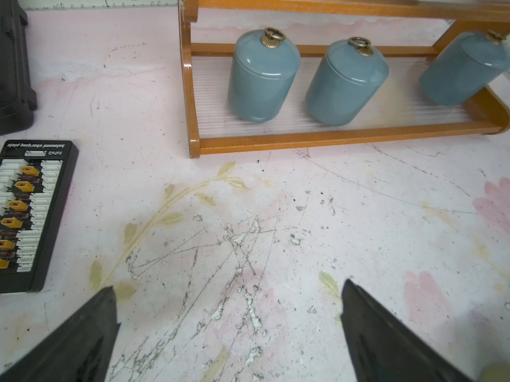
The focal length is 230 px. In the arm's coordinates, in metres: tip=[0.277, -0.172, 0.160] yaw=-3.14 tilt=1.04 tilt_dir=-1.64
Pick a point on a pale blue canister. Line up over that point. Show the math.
Pale blue canister: pixel (266, 56)
Where the gripper would land: (211, 314)
Gap right in the image ~ 0.042 m
Gap up in the image ~ 0.214 m
Image right, in the arm's axes = (cos(yaw), sin(yaw)) = (cos(-3.14), sin(-3.14)) = (-1.000, -0.002)
Image up, in the arm's axes = (-sin(yaw), cos(yaw)) = (0.002, -1.000)
Move = gap right * image right + gap up * image up = 0.042 * (-1.000, -0.002) + 0.214 * (0.002, -1.000) = (-0.042, -0.214) m
New position = tip + move = (0.277, -0.172) + (-0.042, -0.214) = (0.235, -0.386) m
Distance to move = sqrt((-0.042)**2 + (-0.214)**2) = 0.218 m
Lined up already (within 0.02 m)? 0.218 >= 0.02, so no
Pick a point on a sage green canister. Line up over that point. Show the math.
Sage green canister: pixel (474, 59)
Where the gripper would land: (211, 314)
Gap right in the image ~ 0.339 m
Gap up in the image ~ 0.277 m
Image right, in the arm's axes = (cos(yaw), sin(yaw)) = (cos(-3.14), sin(-3.14)) = (-1.000, -0.002)
Image up, in the arm's axes = (-sin(yaw), cos(yaw)) = (0.002, -1.000)
Move = gap right * image right + gap up * image up = 0.339 * (-1.000, -0.002) + 0.277 * (0.002, -1.000) = (-0.338, -0.278) m
New position = tip + move = (0.277, -0.172) + (-0.338, -0.278) = (-0.061, -0.450) m
Distance to move = sqrt((-0.338)**2 + (-0.278)**2) = 0.438 m
Lined up already (within 0.02 m)? 0.438 >= 0.02, so no
